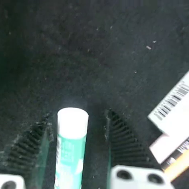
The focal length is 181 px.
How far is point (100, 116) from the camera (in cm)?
13.1
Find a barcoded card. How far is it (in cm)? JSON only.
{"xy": [180, 116], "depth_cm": 12.3}
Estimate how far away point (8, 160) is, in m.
0.087
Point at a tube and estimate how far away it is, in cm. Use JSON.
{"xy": [72, 136], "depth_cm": 11.3}
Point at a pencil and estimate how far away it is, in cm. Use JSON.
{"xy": [182, 161], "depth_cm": 13.6}
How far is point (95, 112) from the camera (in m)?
0.130
